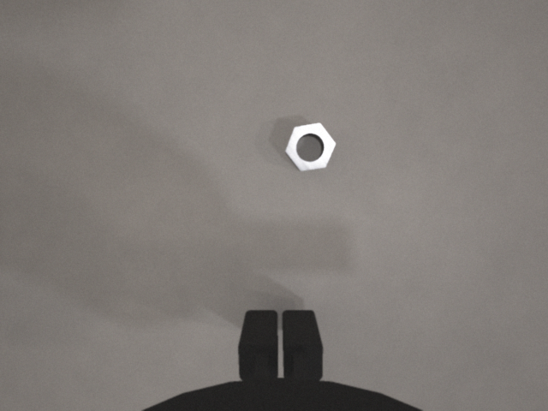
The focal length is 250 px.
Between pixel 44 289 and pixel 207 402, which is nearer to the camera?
pixel 207 402

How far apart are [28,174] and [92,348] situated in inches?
2.60

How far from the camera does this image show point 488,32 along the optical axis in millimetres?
74

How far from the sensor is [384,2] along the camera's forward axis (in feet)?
0.245

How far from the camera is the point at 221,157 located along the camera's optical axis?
0.269ft

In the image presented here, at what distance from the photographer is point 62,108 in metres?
0.082

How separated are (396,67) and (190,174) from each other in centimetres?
7.3

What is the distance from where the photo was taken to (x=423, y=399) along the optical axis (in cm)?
9.0

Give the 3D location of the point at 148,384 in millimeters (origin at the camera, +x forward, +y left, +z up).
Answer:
(93, 47, -67)

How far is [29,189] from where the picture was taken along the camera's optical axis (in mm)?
86

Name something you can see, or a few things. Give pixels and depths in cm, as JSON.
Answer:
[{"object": "nut", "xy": [322, 139], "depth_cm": 7.4}]

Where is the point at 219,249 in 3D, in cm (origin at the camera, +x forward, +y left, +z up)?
(8.6, 1.9, -1.5)

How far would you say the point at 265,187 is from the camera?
8.3 centimetres

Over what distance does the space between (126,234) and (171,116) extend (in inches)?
1.70

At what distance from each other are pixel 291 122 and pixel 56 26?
0.263 ft

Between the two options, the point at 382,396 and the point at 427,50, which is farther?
the point at 427,50

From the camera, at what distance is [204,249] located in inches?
3.39
